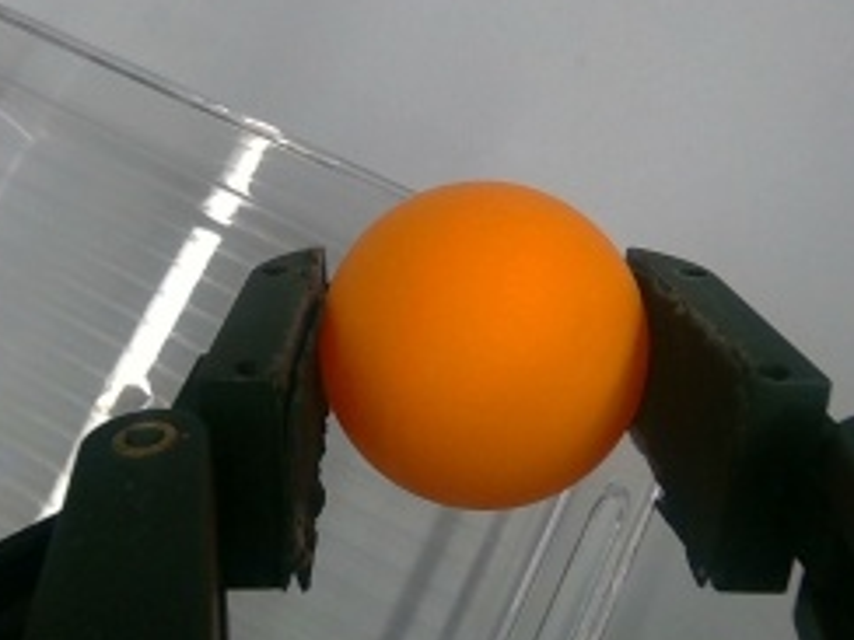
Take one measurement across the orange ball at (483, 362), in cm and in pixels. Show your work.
Real span: about 3.4 cm
Edges: (483, 183), (483, 505)
Apparent span = 505 - 183 = 322 px
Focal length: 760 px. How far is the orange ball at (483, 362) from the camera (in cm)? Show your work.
Depth = focal length * real span / apparent span = 760 * 3.4 / 322 = 8.0 cm
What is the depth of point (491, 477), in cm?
7.5
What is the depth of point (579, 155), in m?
0.257
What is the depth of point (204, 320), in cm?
24.5
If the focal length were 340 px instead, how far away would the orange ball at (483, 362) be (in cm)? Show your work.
Depth = focal length * real span / apparent span = 340 * 3.4 / 322 = 3.6 cm
